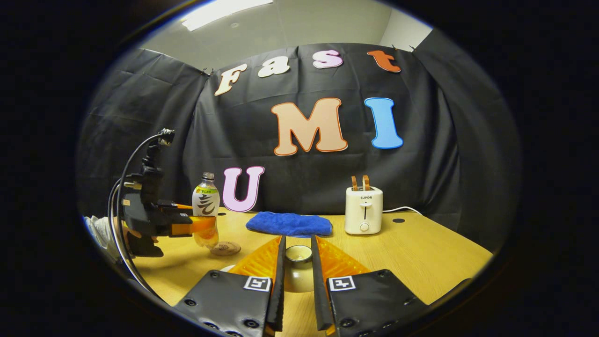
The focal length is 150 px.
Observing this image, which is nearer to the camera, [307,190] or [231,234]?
[231,234]

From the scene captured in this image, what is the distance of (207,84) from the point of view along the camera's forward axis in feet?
3.381

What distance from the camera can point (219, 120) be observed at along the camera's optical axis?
92.1 centimetres

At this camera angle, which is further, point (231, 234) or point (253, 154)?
point (253, 154)

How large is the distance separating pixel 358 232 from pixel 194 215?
458mm

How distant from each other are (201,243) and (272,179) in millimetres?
584

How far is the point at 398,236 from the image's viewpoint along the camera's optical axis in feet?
1.186

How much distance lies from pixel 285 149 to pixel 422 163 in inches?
27.77

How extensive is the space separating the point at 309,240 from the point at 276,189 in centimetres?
42.1

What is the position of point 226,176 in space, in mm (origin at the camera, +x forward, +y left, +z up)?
(869, 463, -33)

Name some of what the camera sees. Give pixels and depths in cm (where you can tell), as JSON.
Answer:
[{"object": "round brown coaster", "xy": [225, 248], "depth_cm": 34.3}, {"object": "cream toaster", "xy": [363, 211], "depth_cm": 41.7}, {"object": "bottle", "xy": [206, 206], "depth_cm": 24.8}, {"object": "folded blue cloth", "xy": [289, 223], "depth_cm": 53.1}, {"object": "cream teacup lid", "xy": [299, 269], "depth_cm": 10.2}, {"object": "wooden table", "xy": [420, 252]}]

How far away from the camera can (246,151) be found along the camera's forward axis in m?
0.844

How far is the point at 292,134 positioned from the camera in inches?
30.11

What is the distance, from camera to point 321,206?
73.3 cm

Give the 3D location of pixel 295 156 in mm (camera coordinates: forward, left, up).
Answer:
(759, 25, 93)

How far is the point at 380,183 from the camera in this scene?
0.624 meters

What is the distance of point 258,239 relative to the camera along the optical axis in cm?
44.3

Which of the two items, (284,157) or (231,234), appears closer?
(231,234)
